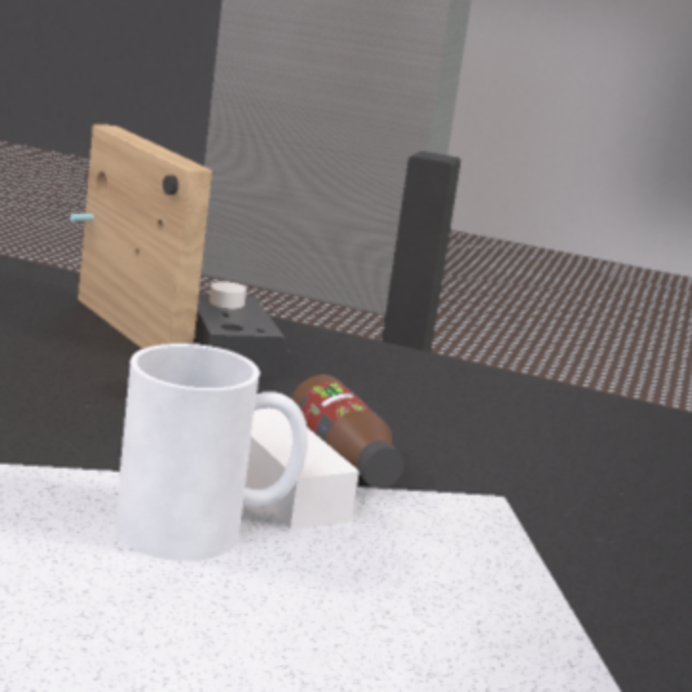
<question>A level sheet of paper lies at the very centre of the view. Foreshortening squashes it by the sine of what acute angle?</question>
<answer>about 18 degrees</answer>
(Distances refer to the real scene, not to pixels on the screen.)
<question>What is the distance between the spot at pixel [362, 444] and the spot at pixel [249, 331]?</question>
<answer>about 22.5 centimeters</answer>
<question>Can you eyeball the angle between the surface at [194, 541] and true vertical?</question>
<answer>about 0 degrees</answer>
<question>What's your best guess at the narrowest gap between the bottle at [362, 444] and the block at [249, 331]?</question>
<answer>about 11.4 centimeters</answer>
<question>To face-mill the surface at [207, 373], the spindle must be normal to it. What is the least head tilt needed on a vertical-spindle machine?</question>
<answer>about 90 degrees</answer>
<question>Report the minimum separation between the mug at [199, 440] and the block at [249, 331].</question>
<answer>about 24.1 centimeters</answer>
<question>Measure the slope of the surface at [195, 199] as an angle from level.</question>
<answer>about 90 degrees</answer>
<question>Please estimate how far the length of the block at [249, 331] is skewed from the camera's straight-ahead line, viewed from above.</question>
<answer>about 19 degrees</answer>
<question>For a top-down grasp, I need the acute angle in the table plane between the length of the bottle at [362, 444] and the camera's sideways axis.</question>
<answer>about 65 degrees</answer>
